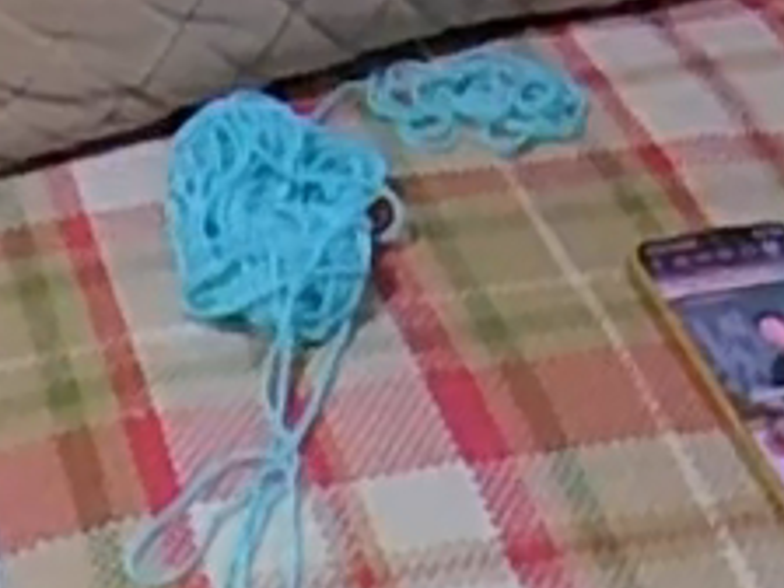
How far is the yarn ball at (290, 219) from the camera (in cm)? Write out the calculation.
Opposite edges: (267, 95), (268, 338)
True size ≈ 9.1 cm
Apparent size = √((268 − 267)² + (338 − 95)²) = 243 px
Focal length ≈ 1990 px
Distance = focal length × true size ÷ apparent size = 1990 × 9.1 ÷ 243 = 74.5 cm
